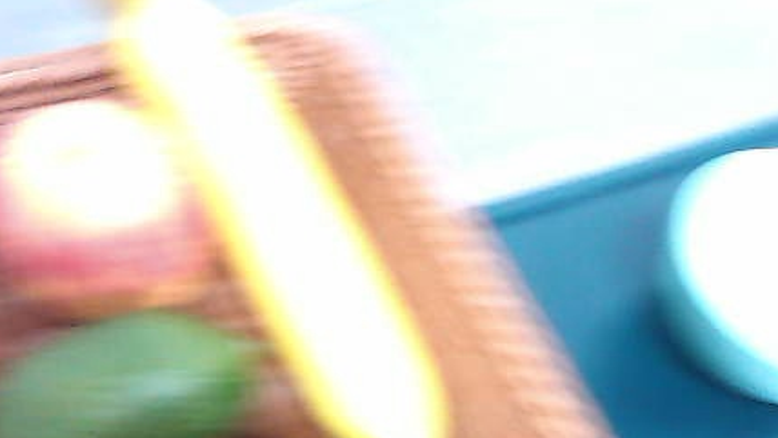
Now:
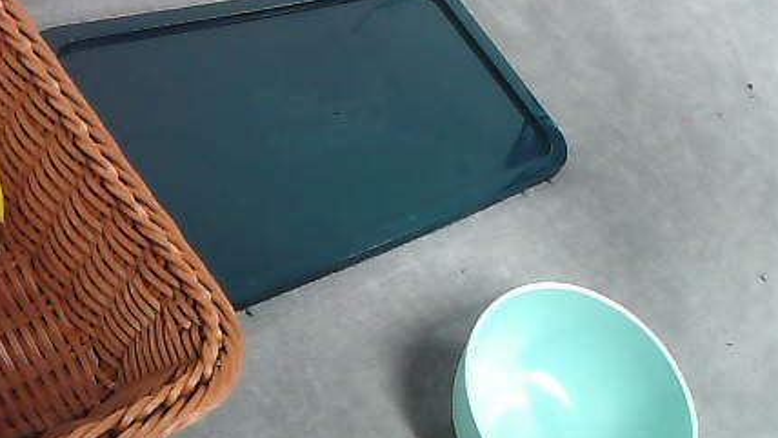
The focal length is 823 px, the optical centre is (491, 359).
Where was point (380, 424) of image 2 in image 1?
out of view
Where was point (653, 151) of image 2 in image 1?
out of view
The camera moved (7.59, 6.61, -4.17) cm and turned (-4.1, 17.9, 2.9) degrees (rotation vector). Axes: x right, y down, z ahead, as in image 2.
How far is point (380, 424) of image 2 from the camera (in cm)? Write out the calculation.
Match in image 1: out of view, so can't triangulate
Estimated depth ≈ 38.1 cm
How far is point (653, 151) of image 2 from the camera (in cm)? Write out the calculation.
Match in image 1: out of view, so can't triangulate
Estimated depth ≈ 57.2 cm
